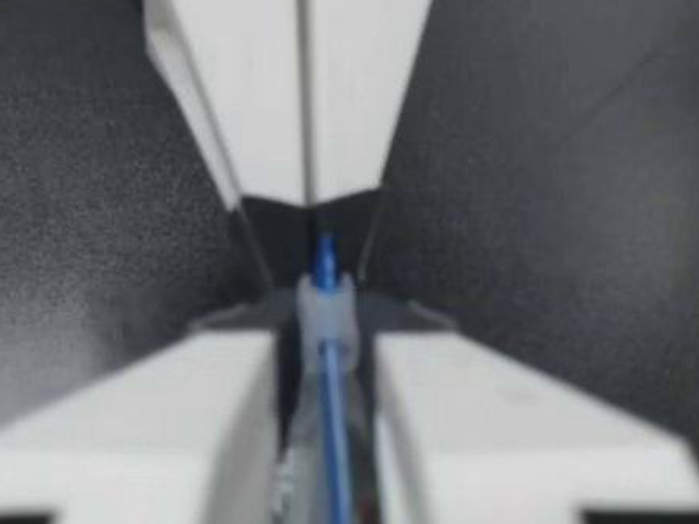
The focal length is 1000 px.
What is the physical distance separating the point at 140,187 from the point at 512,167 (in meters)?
0.124

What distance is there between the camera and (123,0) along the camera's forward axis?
1.176 ft

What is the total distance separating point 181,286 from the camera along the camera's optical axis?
0.311m

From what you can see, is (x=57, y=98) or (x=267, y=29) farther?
(x=57, y=98)

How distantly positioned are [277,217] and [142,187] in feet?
0.621

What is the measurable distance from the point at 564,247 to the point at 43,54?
19.0 centimetres

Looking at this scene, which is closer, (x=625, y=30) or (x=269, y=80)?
(x=269, y=80)

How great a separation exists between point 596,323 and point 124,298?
5.78 inches

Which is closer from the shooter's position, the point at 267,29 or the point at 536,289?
the point at 267,29

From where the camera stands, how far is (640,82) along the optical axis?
14.10 inches

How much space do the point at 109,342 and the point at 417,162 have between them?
11.8 cm

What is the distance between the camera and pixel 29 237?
31.5cm

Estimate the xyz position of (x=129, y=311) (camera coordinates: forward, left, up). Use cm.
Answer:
(30.6, 6.8, -1.5)

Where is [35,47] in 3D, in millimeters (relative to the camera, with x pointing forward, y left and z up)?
(347, 110, 75)

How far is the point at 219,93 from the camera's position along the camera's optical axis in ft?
0.447

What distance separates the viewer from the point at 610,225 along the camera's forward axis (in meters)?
0.331

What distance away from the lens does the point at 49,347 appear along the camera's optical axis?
0.299m

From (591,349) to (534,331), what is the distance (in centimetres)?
1.8

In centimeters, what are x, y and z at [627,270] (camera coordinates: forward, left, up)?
(32.5, -8.9, -0.3)

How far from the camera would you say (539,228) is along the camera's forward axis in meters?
0.329

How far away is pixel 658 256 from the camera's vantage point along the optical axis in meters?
0.327
